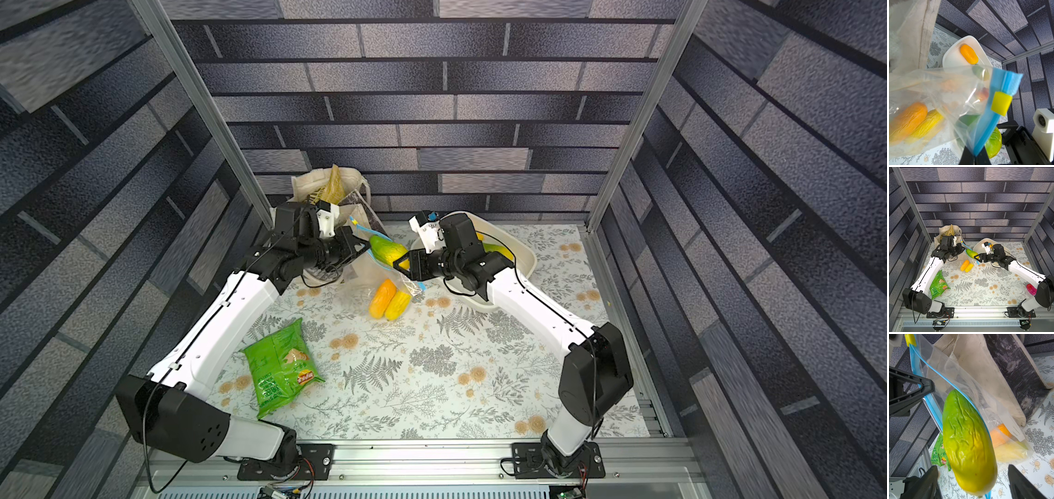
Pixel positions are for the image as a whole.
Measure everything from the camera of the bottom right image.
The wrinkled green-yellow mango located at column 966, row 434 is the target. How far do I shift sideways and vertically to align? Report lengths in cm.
left 0.6 centimetres, up 3.0 centimetres
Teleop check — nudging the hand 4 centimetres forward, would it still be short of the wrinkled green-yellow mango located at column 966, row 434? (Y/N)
N
